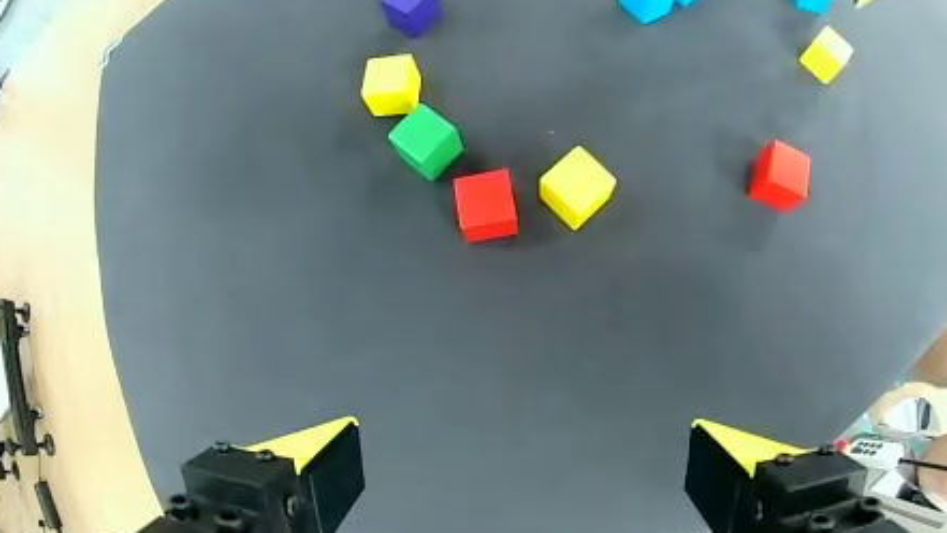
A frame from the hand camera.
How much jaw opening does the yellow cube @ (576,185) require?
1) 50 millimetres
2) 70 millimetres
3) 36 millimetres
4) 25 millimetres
3
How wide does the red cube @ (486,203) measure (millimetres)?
30 millimetres
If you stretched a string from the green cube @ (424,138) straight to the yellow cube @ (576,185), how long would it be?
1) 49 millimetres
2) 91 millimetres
2
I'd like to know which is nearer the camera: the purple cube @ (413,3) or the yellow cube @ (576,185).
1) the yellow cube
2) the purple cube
1
